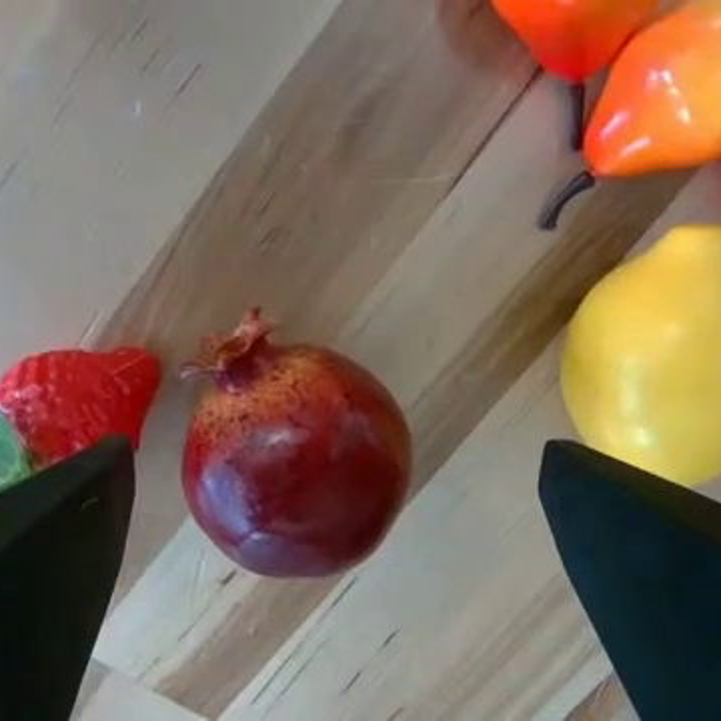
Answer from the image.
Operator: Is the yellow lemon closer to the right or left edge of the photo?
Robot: Right.
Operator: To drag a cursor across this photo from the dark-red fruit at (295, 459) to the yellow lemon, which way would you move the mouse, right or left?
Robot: Right.
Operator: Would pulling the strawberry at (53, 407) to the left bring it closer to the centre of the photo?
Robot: No.
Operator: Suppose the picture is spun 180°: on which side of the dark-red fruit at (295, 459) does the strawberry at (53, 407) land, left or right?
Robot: Right.
